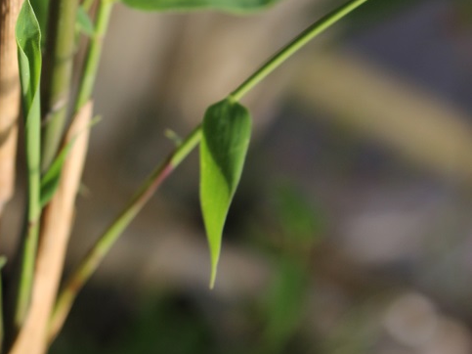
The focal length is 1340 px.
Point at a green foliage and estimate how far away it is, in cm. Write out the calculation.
Pixel: (221, 168)
Edges: (211, 287), (229, 100)
Span in pixels = √((229 − 211)² + (287 − 100)²) = 188 px
True span ≈ 4.5 cm
Depth = focal length × true span ÷ span in pixels = 1340 × 4.5 ÷ 188 = 32.1 cm
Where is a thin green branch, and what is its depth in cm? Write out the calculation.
Pixel: (29, 211)
Edges: (18, 328), (38, 91)
Span in pixels = √((38 − 18)² + (328 − 91)²) = 238 px
True span ≈ 6.2 cm
Depth = focal length × true span ÷ span in pixels = 1340 × 6.2 ÷ 238 = 34.9 cm
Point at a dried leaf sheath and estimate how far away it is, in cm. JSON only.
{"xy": [44, 282], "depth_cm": 36.8}
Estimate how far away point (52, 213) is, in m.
0.360
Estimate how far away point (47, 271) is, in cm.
36.7
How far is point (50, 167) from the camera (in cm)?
35.7
